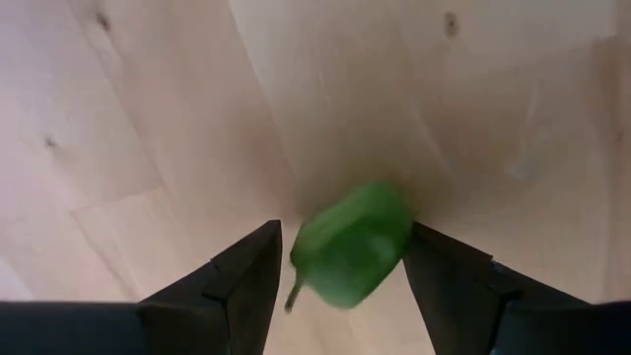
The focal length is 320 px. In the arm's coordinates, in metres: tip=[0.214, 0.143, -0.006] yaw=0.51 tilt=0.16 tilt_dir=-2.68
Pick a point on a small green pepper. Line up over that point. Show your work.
Small green pepper: pixel (350, 242)
Going straight down, the gripper lands at: (347, 236)
Offset right in the image ≈ 0.002 m
Offset up in the image ≈ 0.007 m
Image right, in the arm's axes = (cos(yaw), sin(yaw)) = (cos(0.51), sin(0.51)) = (0.873, 0.488)
Image up, in the arm's axes = (-sin(yaw), cos(yaw)) = (-0.488, 0.873)
Move = offset right · image right + offset up · image up = 0.002 · (0.873, 0.488) + 0.007 · (-0.488, 0.873) = (-0.002, 0.007) m
Goal = tip + move = (0.214, 0.143) + (-0.002, 0.007) = (0.212, 0.150) m
Length of the move = √((-0.002)² + 0.007²) = 0.007 m
Lined up before moving (within 0.02 m)? 0.007 < 0.02, so yes
